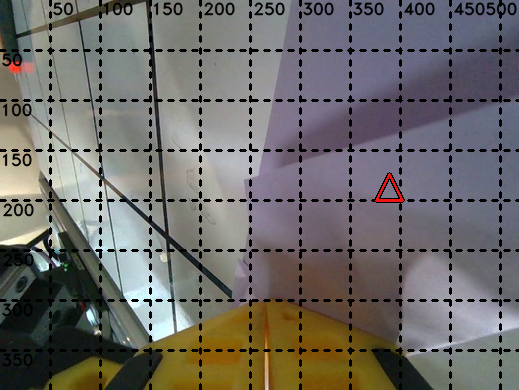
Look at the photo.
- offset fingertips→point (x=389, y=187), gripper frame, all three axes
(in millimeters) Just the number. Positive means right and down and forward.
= (+22, -47, -13)
